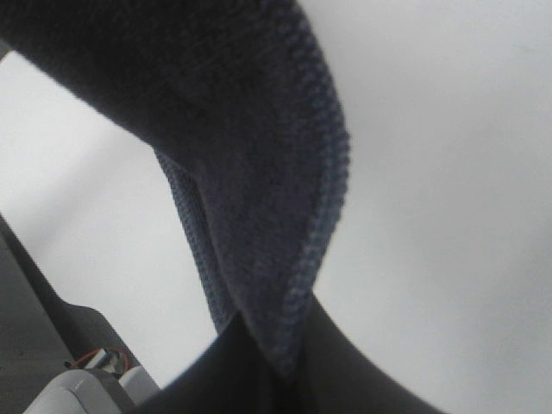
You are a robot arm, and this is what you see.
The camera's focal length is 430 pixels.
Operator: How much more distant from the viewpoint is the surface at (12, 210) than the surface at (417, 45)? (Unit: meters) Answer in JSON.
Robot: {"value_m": 0.106}
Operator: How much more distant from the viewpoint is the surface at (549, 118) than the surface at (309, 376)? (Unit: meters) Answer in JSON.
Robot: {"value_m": 0.294}
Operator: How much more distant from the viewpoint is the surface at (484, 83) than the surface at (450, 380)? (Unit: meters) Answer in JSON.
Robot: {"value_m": 0.070}
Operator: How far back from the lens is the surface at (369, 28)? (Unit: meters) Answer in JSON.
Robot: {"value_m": 0.459}
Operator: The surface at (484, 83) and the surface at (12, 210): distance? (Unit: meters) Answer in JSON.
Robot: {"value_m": 0.547}
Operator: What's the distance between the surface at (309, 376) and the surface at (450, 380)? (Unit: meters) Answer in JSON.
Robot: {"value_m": 0.304}
